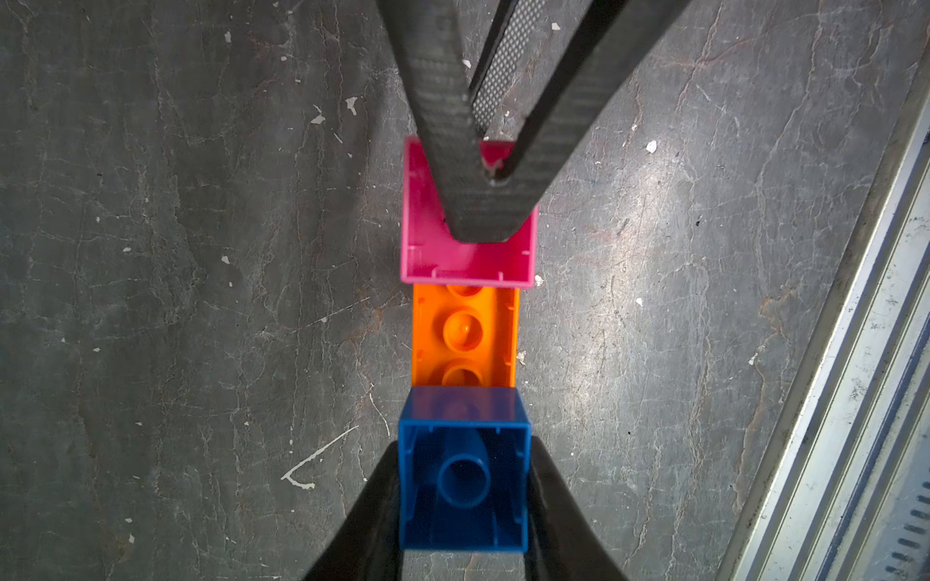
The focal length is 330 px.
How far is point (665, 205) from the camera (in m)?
0.222
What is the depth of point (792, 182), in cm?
22.0
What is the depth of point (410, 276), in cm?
8.5
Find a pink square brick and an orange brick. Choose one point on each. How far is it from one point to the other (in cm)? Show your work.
Pink square brick: pixel (437, 261), depth ≈ 8.7 cm
Orange brick: pixel (463, 317), depth ≈ 10.0 cm
Difference in the image plane ≈ 1.7 cm
Depth difference = 10.0 − 8.7 = 1.3 cm
Total distance = √(difference in the image plane² + depth difference²) = √(1.7² + 1.3²) = 2.1 cm
